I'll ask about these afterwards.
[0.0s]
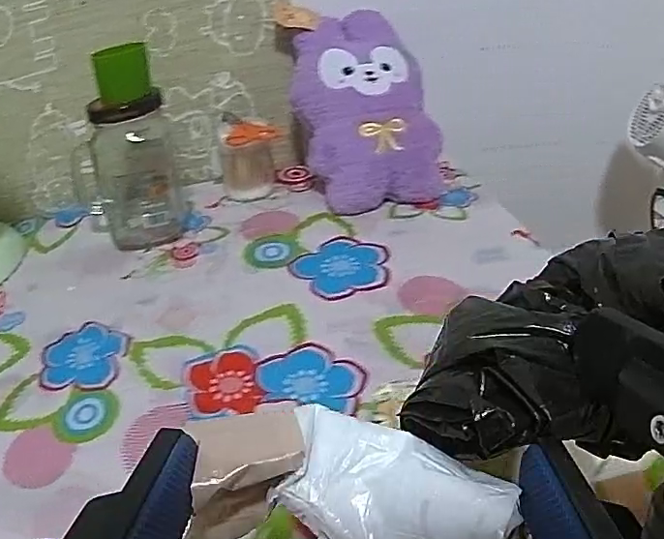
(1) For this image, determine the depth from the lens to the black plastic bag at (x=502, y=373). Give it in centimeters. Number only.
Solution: 11.5
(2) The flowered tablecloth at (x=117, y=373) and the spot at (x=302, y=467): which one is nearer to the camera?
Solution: spot at (x=302, y=467)
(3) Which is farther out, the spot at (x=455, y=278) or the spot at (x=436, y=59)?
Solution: spot at (x=436, y=59)
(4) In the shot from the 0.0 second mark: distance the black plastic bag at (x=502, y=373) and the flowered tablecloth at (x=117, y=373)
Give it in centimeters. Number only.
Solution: 34.5
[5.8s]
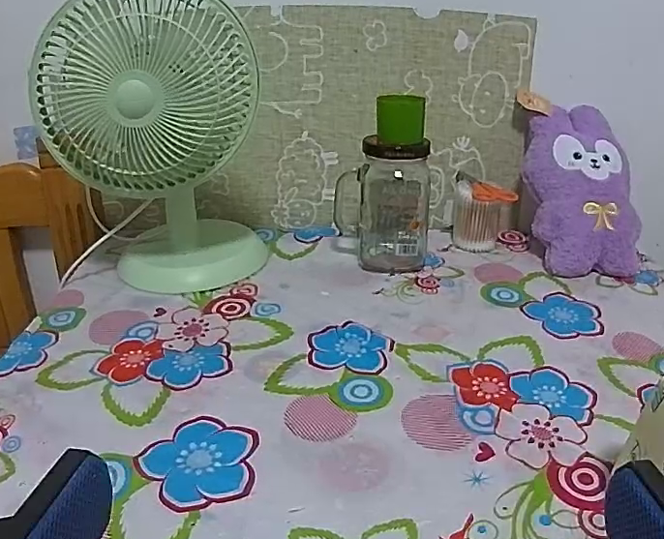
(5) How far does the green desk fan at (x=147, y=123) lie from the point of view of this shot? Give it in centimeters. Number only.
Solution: 49.3
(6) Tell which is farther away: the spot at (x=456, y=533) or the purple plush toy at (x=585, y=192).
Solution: purple plush toy at (x=585, y=192)
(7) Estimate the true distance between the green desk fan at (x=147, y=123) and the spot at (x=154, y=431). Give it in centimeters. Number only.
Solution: 26.0
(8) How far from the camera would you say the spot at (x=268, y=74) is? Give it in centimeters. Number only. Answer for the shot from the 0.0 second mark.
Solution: 63.8
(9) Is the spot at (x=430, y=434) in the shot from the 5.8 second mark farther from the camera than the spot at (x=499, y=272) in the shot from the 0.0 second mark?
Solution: nope
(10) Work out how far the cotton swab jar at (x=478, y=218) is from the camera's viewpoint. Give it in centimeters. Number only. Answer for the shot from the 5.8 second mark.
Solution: 68.9
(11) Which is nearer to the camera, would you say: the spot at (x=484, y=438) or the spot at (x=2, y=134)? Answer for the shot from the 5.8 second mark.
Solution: spot at (x=484, y=438)
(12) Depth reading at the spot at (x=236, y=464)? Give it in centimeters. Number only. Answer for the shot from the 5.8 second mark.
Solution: 37.9
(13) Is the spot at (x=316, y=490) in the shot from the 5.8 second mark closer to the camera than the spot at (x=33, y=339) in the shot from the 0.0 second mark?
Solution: yep
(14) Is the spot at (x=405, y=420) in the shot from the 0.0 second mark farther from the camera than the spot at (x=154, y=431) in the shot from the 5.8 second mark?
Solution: nope
